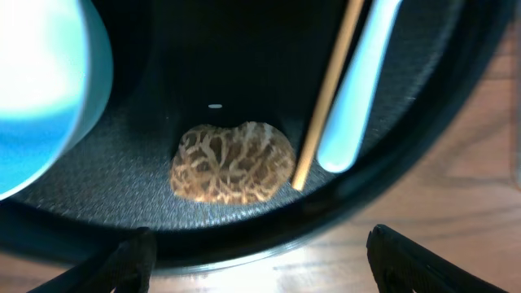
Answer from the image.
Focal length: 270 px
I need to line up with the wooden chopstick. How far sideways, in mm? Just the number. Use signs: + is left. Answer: -31
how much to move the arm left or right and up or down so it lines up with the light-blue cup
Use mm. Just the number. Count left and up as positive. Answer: +99, +52
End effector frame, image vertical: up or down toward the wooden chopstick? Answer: up
